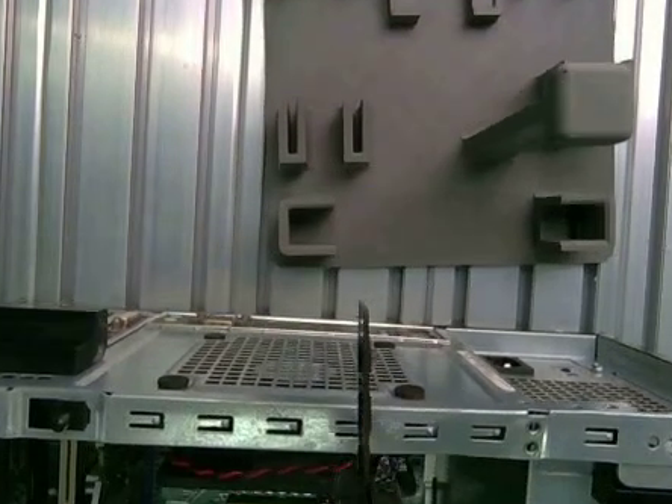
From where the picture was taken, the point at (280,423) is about 192 mm away.
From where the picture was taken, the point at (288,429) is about 192 mm away.
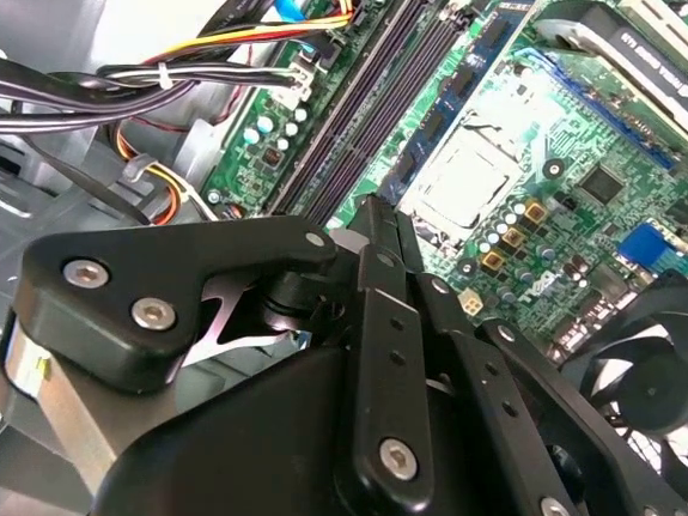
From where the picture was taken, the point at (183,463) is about 56 mm away.
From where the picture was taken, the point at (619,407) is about 220 mm away.
